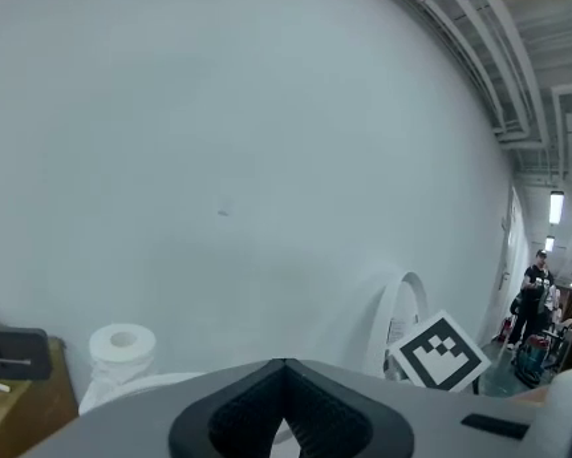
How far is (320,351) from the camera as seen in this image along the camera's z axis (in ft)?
2.012

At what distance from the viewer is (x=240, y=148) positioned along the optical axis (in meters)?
0.501

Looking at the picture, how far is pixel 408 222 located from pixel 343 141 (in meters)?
0.431

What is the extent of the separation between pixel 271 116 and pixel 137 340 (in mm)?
598

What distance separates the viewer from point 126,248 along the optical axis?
0.392m

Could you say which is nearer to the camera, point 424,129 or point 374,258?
point 374,258

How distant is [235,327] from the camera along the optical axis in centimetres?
49.5

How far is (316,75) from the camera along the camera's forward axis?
586mm

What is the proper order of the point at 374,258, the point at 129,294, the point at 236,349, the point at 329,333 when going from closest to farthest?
the point at 129,294
the point at 236,349
the point at 329,333
the point at 374,258

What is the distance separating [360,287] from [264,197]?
0.456 metres

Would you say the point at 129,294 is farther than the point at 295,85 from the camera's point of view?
No

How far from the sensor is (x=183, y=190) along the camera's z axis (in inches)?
17.60

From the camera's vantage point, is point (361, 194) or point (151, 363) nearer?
point (151, 363)

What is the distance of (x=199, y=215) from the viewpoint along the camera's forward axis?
46.2cm

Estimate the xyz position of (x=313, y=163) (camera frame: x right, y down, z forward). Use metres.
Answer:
(0.082, -0.193, 0.585)

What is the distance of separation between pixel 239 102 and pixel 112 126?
1.066 feet

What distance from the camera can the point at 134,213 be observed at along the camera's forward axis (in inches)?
15.78

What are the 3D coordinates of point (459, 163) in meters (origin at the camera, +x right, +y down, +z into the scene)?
(1.033, -0.423, 0.982)

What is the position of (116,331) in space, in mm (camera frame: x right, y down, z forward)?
(-276, 156, 236)

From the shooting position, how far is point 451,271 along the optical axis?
977mm

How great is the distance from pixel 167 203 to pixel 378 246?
0.684 meters

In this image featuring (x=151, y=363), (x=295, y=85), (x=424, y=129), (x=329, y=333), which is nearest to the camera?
(x=151, y=363)

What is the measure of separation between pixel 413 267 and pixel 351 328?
0.409 m
